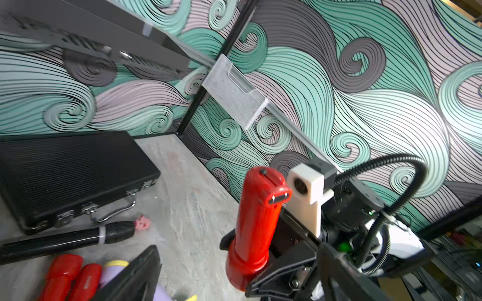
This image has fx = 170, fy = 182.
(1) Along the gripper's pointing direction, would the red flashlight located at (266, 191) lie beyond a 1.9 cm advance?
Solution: Yes
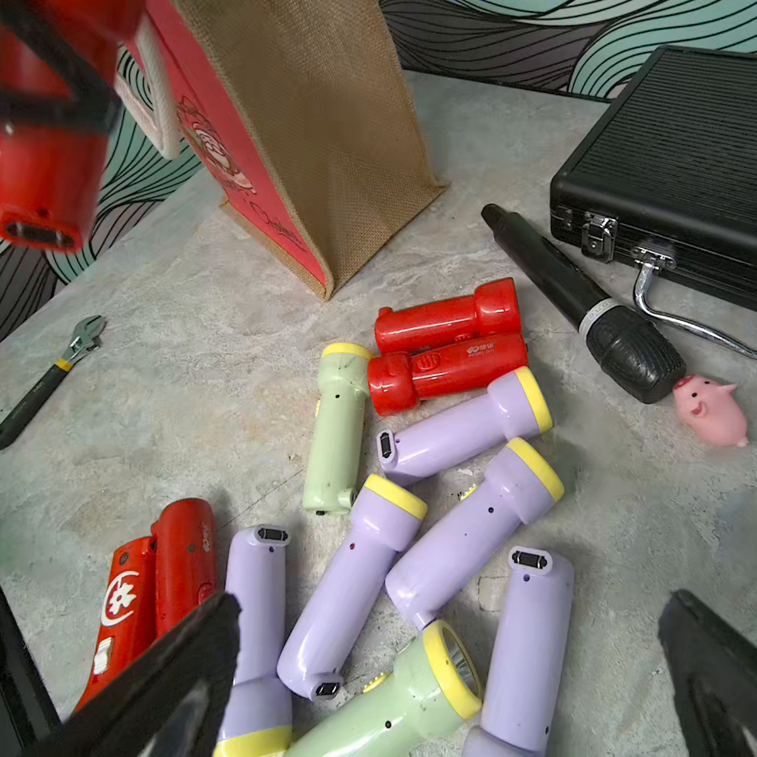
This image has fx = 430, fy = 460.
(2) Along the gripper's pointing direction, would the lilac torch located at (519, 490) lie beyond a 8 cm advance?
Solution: Yes
